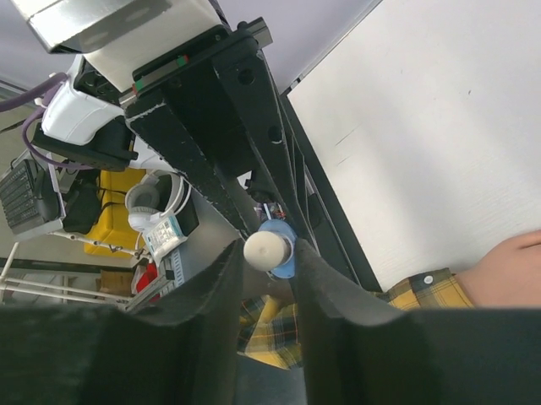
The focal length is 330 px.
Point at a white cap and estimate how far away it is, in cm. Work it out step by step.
Pixel: (267, 249)
Edge pixels: (251, 235), (280, 264)
Size in pixels = sqrt((280 - 251)^2 + (264 - 235)^2) = 41 px
Real size ≈ 1.6 cm
Distance from the camera = focal length * real size / size in pixels = 330 * 1.6 / 41 = 12.9 cm
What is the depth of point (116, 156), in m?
0.468
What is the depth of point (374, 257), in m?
0.552
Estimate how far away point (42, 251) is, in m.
2.392
